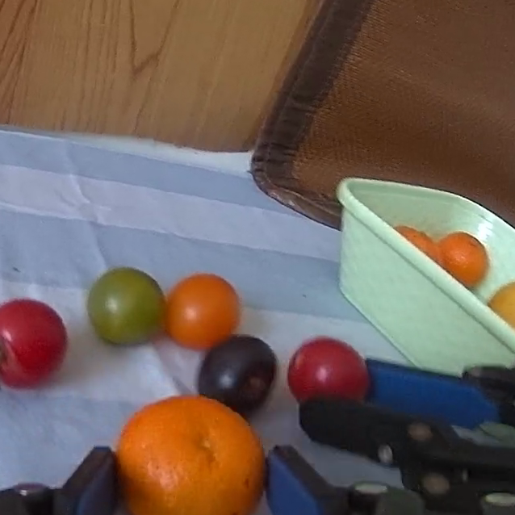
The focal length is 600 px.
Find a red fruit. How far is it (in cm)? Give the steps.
Location: (22, 339)
Edge pixels: (17, 299), (17, 387)
Apparent span = 387 − 299 = 88 px
Real span ≈ 2.7 cm
Distance = focal length × real span ÷ apparent span = 600 × 2.7 ÷ 88 = 18.4 cm
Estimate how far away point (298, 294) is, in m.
0.30
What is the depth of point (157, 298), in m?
0.22
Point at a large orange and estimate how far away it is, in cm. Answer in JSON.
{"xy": [192, 471], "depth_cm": 14.0}
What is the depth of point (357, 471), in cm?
21.0
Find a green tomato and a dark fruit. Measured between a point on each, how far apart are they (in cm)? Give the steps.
Green tomato: at (125, 303), depth ≈ 21.3 cm
Dark fruit: at (236, 372), depth ≈ 20.3 cm
Offset in the image plane ≈ 4.6 cm
Depth offset = 21.3 − 20.3 = 1.0 cm
Distance = √(offset in the image plane² + depth offset²) = √(4.6² + 1.0²) = 4.7 cm
